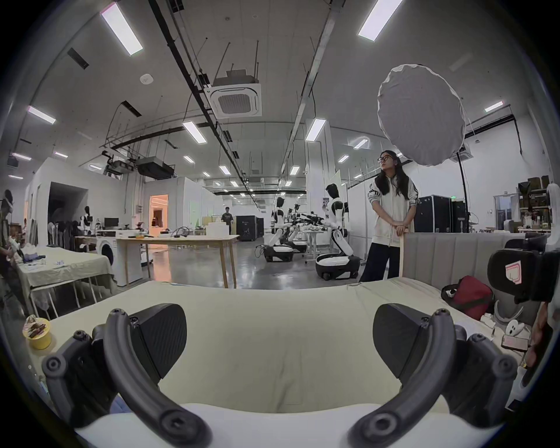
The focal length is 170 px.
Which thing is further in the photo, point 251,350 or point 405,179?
point 405,179

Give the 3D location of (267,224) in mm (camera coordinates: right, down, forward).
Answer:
(-632, -13, 8085)

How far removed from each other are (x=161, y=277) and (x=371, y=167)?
31.234ft

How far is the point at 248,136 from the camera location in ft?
22.35

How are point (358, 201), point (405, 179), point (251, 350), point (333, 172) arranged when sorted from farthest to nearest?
point (333, 172) → point (358, 201) → point (405, 179) → point (251, 350)

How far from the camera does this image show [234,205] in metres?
7.92

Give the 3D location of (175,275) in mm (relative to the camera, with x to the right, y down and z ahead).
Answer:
(-1963, 966, 2625)

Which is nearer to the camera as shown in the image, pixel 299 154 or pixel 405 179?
pixel 405 179

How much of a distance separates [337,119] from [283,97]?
245.1cm

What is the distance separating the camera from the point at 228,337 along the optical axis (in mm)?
513

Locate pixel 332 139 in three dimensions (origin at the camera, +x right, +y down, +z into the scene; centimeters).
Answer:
(230.6, -377.1, 649.5)

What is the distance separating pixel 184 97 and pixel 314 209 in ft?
19.59

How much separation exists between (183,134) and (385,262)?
305.89 inches

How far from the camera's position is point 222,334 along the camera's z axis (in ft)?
1.74

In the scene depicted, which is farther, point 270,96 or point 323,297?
point 270,96

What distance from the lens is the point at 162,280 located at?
7.356 ft

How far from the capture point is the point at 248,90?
2.29 meters

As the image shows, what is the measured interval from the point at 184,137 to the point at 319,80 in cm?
567.7

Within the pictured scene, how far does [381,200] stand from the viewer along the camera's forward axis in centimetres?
129.0

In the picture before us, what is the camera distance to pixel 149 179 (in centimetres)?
608.2

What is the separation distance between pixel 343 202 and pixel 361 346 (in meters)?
2.36

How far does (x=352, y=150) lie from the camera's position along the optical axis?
6.97 m

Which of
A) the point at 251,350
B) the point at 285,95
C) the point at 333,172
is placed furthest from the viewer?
the point at 333,172
